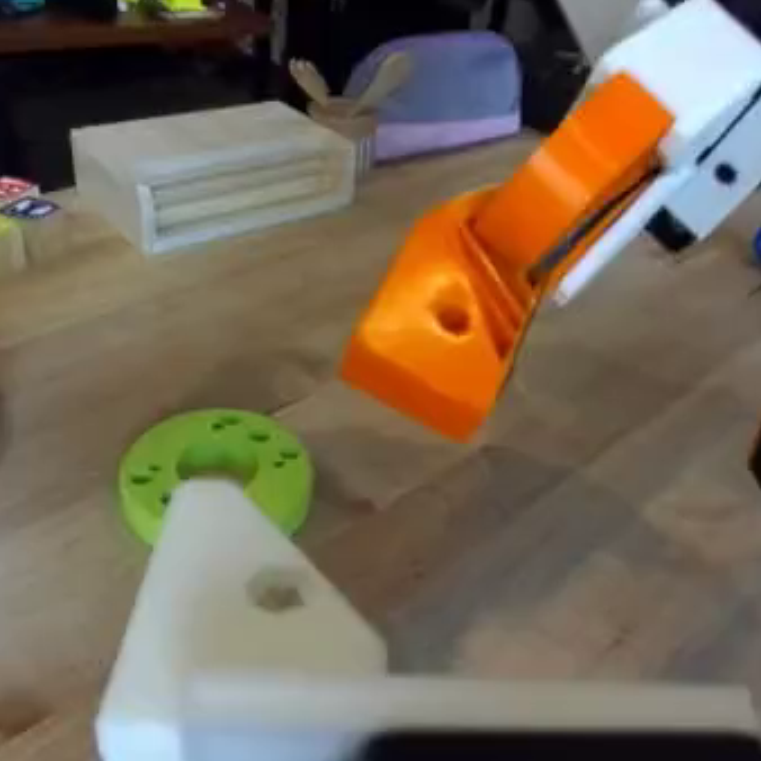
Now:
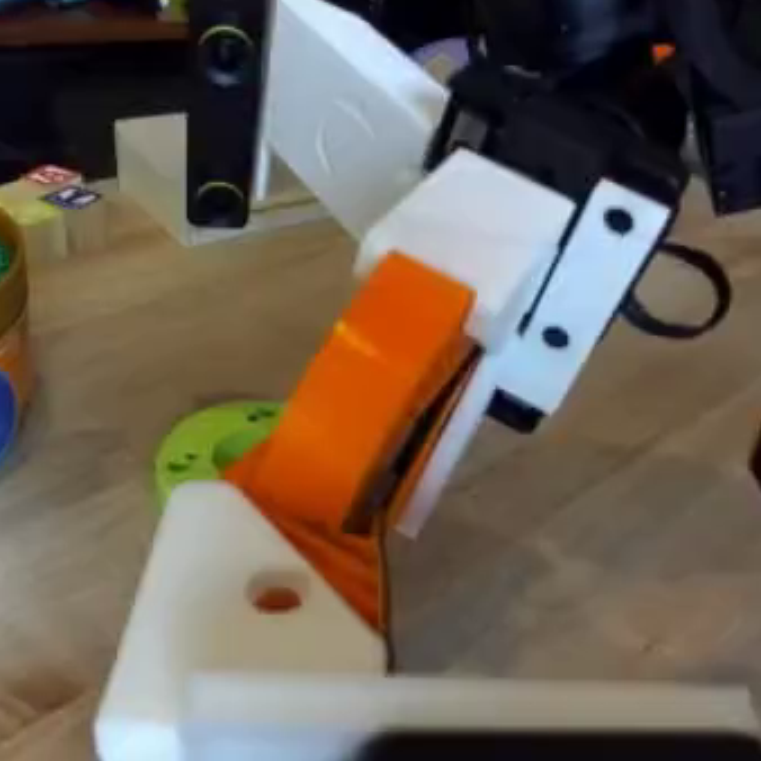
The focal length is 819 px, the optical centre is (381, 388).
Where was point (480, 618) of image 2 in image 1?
[451, 618]
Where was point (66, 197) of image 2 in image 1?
[22, 208]
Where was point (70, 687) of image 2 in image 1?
[36, 709]
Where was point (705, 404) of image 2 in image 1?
[672, 393]
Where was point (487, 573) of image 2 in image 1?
[457, 572]
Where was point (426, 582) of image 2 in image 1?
[397, 584]
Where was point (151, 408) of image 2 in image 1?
[115, 420]
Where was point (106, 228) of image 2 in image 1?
[65, 239]
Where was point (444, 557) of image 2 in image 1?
[414, 558]
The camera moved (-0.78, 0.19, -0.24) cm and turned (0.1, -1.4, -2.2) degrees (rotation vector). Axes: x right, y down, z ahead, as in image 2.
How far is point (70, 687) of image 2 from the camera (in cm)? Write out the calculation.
Same point in image 1: (36, 709)
Lens distortion: small
Without the rotation = (36, 709) rotated by (-0.1, 1.4, 2.2) degrees = (47, 694)
Parallax in x = 47 - 70 = -23 px
Pixels from centre = 47 - 381 = -334 px
Depth = (focal length * move right - pixels from centre * move ahead) / parallax = (819 * (-0.78) - (-334) * (-0.24)) / (-23) = (-638.82 - 80.16) / (-23) = -718.98 / (-23) = 31.3 cm
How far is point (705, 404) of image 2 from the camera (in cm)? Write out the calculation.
Same point in image 1: (672, 393)
Lens distortion: small
Without the rotation = (672, 393) rotated by (-0.1, 1.4, 2.2) degrees = (694, 406)
Parallax in x = 694 - 705 = -11 px
Pixels from centre = 694 - 381 = 313 px
Depth = (focal length * move right - pixels from centre * move ahead) / parallax = (819 * (-0.78) - 313 * (-0.24)) / (-11) = (-638.82 - (-75.12)) / (-11) = -563.7 / (-11) = 51.2 cm
